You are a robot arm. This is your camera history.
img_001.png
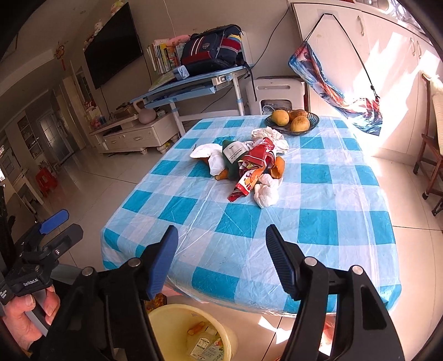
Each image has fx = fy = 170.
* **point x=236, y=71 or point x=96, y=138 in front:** point x=236, y=71
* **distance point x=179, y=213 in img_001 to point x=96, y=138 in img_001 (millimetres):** 2479
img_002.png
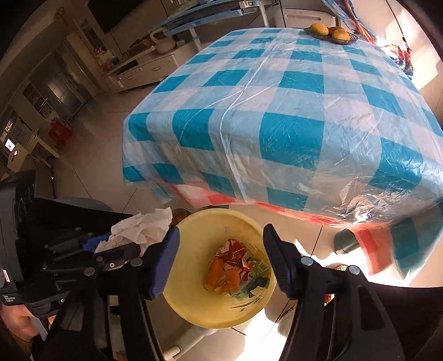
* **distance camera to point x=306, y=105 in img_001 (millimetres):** 842
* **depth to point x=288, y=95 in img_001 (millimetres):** 829
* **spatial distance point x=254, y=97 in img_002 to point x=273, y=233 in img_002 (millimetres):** 138
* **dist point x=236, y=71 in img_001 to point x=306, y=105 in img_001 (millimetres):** 465
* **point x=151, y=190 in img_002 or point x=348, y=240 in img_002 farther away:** point x=151, y=190 in img_002
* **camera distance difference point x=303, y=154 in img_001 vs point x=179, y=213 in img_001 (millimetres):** 44
